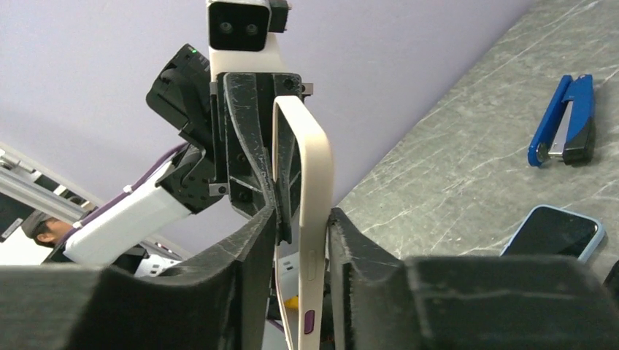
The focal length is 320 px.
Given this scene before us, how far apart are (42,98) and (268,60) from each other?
616mm

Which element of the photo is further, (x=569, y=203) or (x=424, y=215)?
(x=424, y=215)

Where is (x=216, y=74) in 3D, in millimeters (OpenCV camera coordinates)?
(-74, -74, 237)

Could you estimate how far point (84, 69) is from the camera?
0.598 m

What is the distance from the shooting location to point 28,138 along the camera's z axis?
639mm

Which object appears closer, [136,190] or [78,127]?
[136,190]

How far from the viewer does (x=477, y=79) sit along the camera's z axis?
659 millimetres

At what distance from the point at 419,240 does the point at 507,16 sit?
54.7 centimetres

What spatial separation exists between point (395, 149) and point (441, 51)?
234mm

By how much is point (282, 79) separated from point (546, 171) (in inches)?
15.79

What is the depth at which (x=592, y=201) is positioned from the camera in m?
0.368

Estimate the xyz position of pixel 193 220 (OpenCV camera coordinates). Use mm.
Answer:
(-294, 114, 765)

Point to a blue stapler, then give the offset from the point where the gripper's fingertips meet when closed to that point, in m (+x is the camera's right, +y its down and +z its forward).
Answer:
[566, 124], offset (0.344, -0.085, 0.273)

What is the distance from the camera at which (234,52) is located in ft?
0.783

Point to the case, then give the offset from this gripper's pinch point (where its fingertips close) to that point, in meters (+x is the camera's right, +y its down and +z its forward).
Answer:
(310,160), offset (0.004, -0.024, -0.029)

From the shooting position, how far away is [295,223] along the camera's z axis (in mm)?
184

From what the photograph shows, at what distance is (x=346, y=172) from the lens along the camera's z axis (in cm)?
77.2

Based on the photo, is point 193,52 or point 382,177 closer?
point 193,52

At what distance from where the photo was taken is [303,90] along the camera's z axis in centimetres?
25.1
